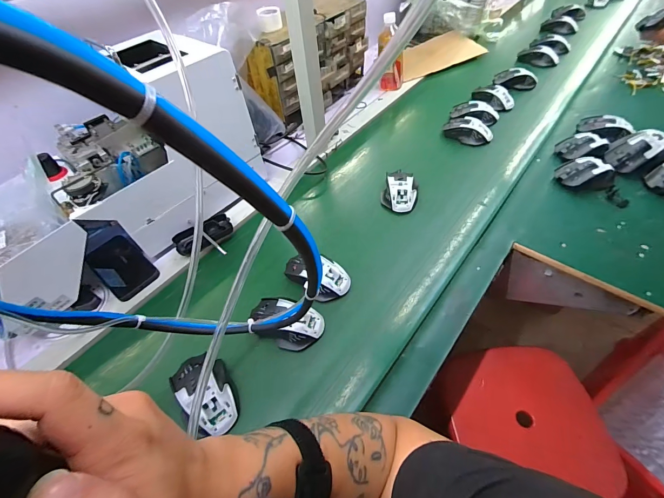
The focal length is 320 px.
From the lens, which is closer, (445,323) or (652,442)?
(445,323)

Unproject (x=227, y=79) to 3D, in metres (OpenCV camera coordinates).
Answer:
(-0.178, -0.291, 0.550)

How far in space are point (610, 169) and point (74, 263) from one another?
0.970 m

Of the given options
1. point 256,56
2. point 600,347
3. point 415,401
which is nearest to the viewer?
point 415,401

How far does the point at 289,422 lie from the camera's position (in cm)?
27.5

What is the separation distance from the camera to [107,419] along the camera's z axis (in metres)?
0.135

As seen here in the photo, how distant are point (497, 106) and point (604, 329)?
0.956 m

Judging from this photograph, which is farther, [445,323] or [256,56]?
[256,56]

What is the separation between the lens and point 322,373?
0.478 meters

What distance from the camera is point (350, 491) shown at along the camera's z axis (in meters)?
0.261

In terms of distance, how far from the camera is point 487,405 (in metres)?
0.670

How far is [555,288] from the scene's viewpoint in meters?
0.585

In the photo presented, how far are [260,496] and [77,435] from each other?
12.3 centimetres

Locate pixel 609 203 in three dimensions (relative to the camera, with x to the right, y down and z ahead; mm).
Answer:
(537, -88, 620)

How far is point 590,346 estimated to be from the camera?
1.203 meters

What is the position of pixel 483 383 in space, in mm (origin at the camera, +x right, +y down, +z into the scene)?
(325, 288, 690)

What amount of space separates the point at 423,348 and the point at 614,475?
1.516ft

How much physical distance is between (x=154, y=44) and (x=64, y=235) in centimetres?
37.1

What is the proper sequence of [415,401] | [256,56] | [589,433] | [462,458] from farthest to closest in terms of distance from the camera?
[256,56] > [589,433] > [415,401] > [462,458]

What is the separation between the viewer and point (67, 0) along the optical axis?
50.5 cm

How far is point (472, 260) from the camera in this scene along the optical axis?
55.8cm

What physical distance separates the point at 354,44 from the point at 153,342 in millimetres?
889
